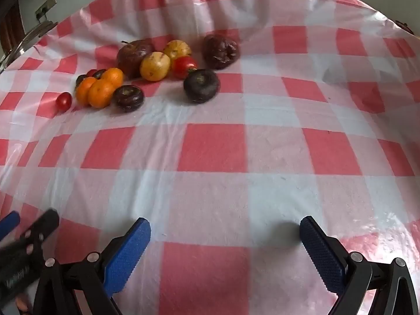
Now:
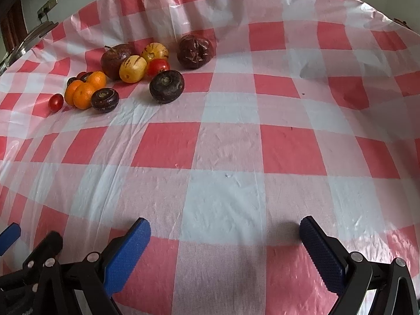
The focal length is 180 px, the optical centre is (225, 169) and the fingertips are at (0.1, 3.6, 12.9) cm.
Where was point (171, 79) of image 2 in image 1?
[208, 78]
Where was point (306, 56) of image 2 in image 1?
[327, 61]
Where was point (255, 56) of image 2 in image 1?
[280, 59]
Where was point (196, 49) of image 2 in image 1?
[225, 49]
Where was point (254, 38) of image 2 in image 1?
[277, 41]
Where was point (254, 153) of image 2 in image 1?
[303, 157]
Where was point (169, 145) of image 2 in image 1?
[218, 148]
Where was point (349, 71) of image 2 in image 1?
[366, 76]
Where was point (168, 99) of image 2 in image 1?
[206, 98]
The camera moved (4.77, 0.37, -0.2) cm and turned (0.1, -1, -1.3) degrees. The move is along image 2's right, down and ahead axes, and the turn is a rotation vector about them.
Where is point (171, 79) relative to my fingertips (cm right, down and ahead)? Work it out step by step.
Same point in image 1: (208, 78)
Lens distortion: too large to triangulate
Depth ≈ 17.9 cm
Right of the camera ≈ -6.2 cm
Down from the camera ≈ -10.2 cm
Offset = (right, down, depth) − fingertips = (-6.2, -10.2, 17.9) − (0.1, 3.6, 12.9) = (-6.3, -13.8, 5.0) cm
If I closed now, would that point be between the fingertips? no
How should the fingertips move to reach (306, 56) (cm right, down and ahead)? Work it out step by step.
Same point in image 1: (327, 61)
Lens distortion: too large to triangulate
Depth ≈ 21.7 cm
Right of the camera ≈ 12.4 cm
Down from the camera ≈ -17.3 cm
Offset = (right, down, depth) − fingertips = (12.4, -17.3, 21.7) − (0.1, 3.6, 12.9) = (12.3, -20.9, 8.8) cm
If I closed now, would that point be between the fingertips? no
